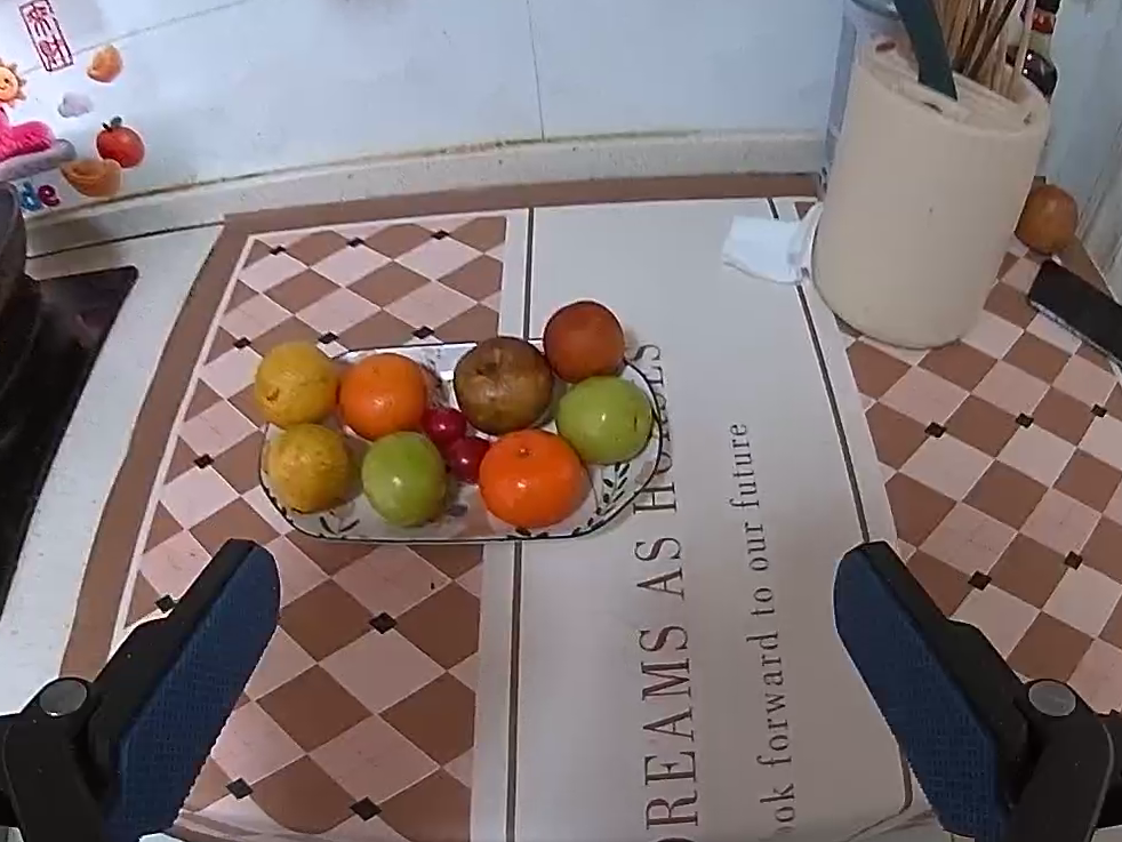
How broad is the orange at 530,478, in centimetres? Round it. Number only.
6

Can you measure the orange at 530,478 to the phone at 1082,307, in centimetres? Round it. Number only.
51

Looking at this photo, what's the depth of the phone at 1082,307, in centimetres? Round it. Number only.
50

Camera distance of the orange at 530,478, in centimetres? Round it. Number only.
40

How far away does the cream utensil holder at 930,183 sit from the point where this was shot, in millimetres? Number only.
402

